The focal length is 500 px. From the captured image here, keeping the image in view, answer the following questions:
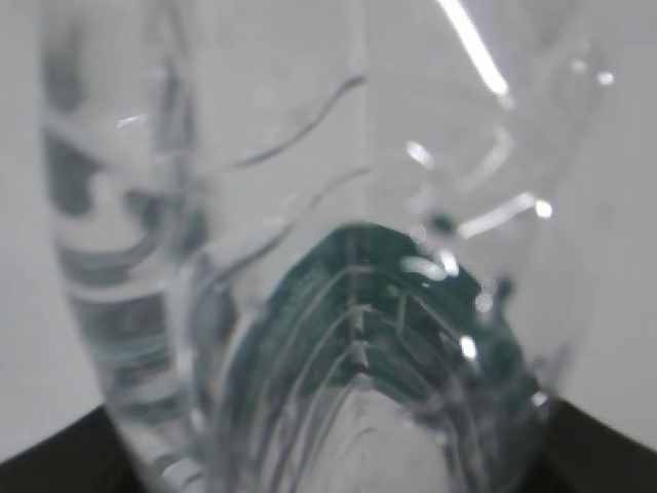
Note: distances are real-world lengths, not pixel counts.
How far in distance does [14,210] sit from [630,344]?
1.106 ft

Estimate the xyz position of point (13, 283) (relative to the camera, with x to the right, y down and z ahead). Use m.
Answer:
(-0.164, 0.029, 0.264)

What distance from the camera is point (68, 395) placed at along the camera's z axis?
31.3 cm

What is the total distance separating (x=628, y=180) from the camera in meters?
0.282

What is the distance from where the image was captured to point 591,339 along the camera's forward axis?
28.6 centimetres

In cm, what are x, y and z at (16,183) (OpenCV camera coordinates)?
(-16.0, -2.3, 25.9)

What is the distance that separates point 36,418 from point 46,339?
45 millimetres

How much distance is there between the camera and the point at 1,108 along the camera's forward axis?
0.245m

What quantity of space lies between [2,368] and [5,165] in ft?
0.342

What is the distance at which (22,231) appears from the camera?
265 millimetres

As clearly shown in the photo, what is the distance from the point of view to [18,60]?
0.826 feet

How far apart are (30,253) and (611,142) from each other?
325 millimetres

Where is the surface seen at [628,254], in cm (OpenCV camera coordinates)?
(16.6, 1.5, 28.2)

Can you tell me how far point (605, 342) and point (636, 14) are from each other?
18.2cm

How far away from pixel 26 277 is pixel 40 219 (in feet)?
0.105

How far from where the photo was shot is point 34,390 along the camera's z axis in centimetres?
28.5

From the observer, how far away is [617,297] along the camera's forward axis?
284 millimetres

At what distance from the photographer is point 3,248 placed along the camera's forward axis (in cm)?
25.5
